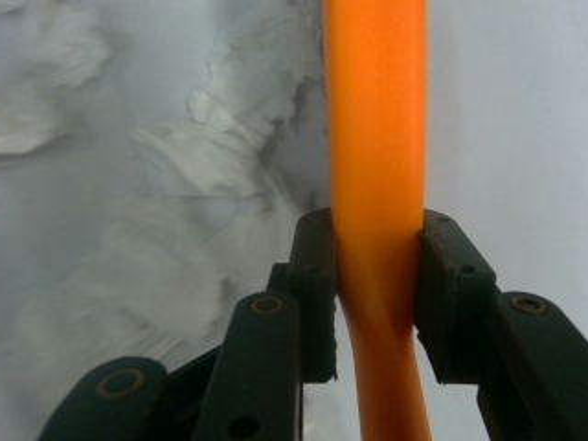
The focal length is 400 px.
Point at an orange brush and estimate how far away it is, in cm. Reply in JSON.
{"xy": [377, 138], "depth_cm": 8.5}
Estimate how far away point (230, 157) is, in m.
0.15
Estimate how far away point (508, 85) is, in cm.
17.5
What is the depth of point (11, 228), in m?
0.13
